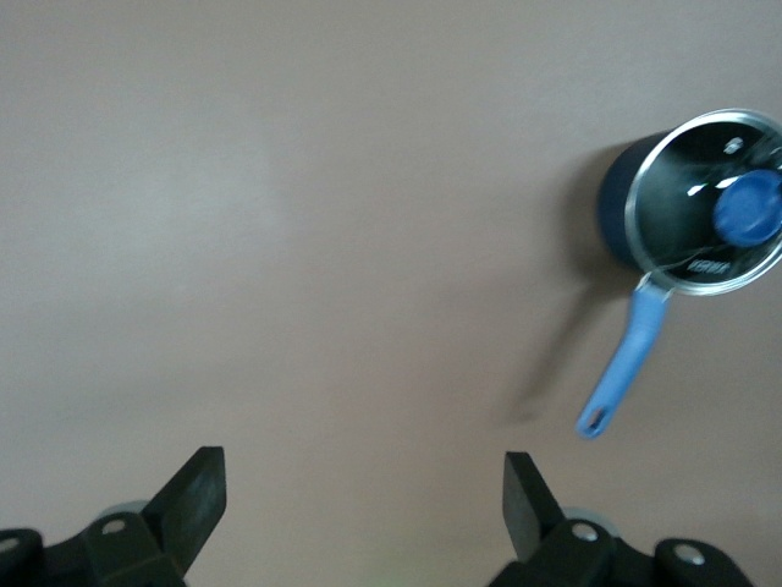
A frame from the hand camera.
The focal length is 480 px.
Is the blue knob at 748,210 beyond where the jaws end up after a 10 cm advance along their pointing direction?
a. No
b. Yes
b.
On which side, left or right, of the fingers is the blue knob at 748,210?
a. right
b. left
a.
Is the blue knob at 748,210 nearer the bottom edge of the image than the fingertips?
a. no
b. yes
a.
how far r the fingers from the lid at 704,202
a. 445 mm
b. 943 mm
a.
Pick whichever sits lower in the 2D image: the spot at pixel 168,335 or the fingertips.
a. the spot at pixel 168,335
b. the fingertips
b.
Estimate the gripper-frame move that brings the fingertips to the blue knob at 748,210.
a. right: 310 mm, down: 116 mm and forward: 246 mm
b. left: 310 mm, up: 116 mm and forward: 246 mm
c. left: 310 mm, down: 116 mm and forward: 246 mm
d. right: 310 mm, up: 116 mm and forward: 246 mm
d.
